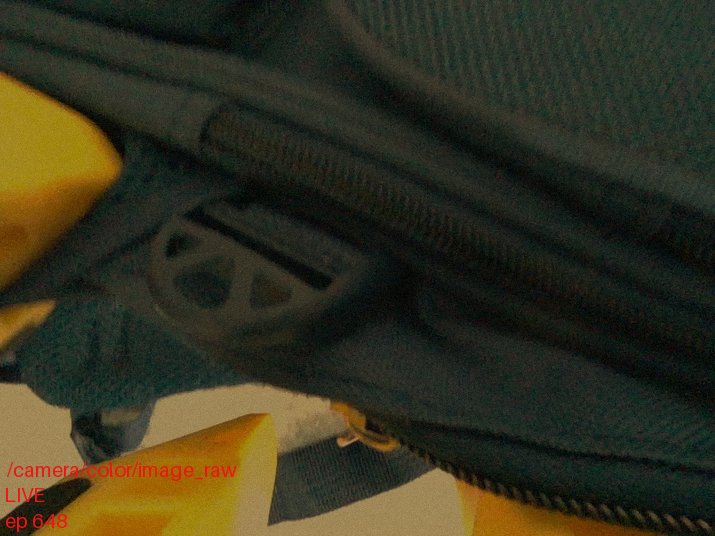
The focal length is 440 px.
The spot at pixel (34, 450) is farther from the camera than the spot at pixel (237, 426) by 13.0 centimeters.
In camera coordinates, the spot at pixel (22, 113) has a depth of 6.6 centimeters.
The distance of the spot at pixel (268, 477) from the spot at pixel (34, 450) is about 19.6 centimeters.
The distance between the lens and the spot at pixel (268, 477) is 8.8 centimeters.
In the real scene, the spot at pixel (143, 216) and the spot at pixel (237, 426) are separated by 4.3 centimeters, point to point.
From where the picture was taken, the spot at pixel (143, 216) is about 7.6 centimeters away.
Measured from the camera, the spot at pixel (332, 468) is 16.8 centimeters away.
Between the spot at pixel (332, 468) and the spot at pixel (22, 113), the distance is 14.9 centimeters.
